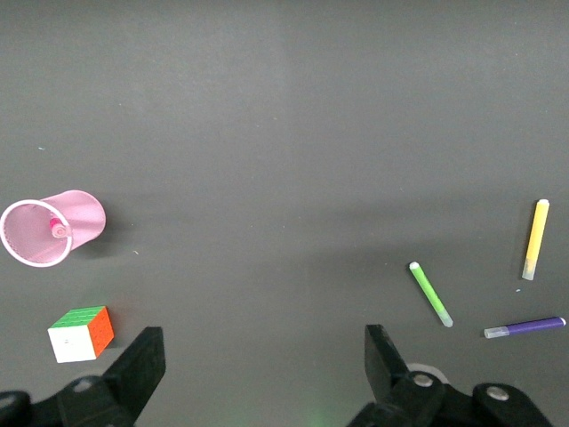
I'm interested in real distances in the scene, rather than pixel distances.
The direct distance between the spot at (403, 231) and the spot at (52, 367) works out to 65 cm.
Measured point to point, the spot at (127, 238) and the spot at (174, 213) are 9 cm apart.
The camera is separated from the spot at (127, 238) by 54 cm.
The distance between the lens and the spot at (403, 231) is 54 cm.
